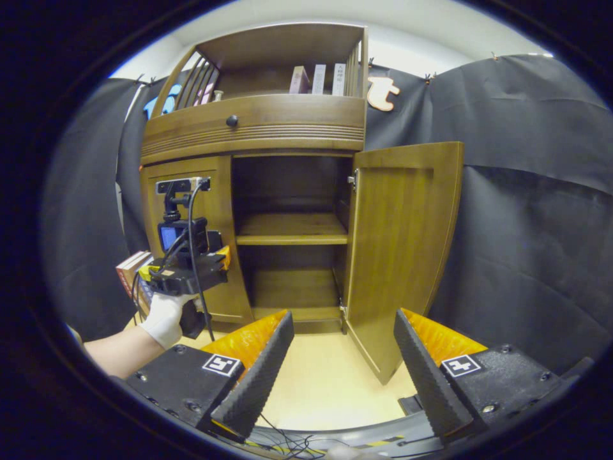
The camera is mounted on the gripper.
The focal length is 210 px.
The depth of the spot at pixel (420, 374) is 66 mm.
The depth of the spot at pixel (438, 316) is 844 mm.
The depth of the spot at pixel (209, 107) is 343 mm.
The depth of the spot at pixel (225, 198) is 419 mm.
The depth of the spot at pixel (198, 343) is 505 mm.
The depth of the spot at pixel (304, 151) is 386 mm.
